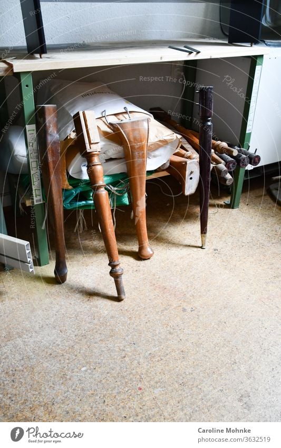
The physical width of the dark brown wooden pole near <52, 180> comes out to 0.06 m.
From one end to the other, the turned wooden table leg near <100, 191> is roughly 0.68 m.
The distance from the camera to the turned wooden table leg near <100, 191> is 2.21 m.
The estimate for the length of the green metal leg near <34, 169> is 0.71 m.
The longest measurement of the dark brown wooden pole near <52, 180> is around 0.63 m.
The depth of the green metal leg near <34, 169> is 2.23 m.
